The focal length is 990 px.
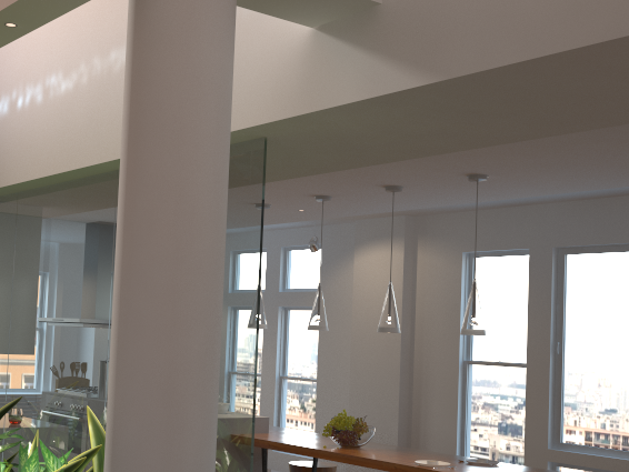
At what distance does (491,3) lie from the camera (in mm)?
2951

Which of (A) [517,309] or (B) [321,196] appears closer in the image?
(B) [321,196]

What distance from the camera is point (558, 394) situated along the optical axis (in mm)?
8313

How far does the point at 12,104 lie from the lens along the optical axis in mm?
5586

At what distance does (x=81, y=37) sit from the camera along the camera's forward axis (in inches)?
196

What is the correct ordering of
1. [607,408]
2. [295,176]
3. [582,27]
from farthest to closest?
[607,408] → [295,176] → [582,27]

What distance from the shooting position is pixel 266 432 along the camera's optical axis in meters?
7.83

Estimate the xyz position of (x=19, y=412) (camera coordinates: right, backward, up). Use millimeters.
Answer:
(-1683, -5488, -1008)

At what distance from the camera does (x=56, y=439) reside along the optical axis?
5.11 meters

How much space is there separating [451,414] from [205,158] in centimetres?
670

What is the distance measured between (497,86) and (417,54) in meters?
0.27

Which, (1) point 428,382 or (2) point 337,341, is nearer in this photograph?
(1) point 428,382

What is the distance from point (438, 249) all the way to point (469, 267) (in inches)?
14.2

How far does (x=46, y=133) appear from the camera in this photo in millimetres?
5208

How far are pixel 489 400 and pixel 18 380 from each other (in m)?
4.70

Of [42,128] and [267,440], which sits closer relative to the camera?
[42,128]

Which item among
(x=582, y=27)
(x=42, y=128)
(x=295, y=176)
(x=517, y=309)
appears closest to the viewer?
(x=582, y=27)

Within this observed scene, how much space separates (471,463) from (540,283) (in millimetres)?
2459

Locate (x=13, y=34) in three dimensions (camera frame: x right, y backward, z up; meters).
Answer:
(-1.29, -4.17, 0.86)

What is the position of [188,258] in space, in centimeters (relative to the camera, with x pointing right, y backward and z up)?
(-36, -278, -6)

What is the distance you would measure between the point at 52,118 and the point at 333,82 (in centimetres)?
224

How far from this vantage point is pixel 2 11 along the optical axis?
12.7ft

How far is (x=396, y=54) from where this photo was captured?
323cm
